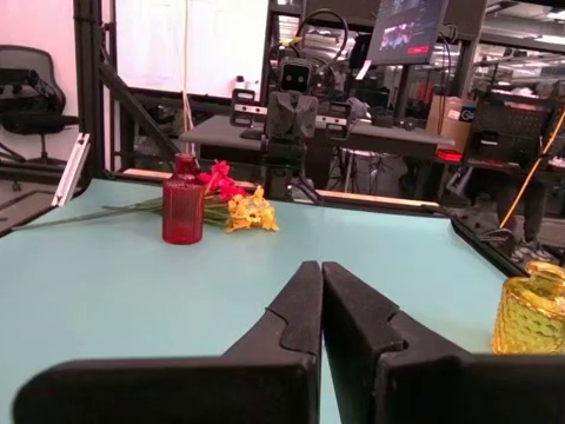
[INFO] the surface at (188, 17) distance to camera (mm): 3176
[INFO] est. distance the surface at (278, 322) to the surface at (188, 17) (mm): 3598
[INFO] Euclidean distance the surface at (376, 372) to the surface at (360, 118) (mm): 1235
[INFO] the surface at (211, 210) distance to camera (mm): 640
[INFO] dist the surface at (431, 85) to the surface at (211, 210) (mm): 2896
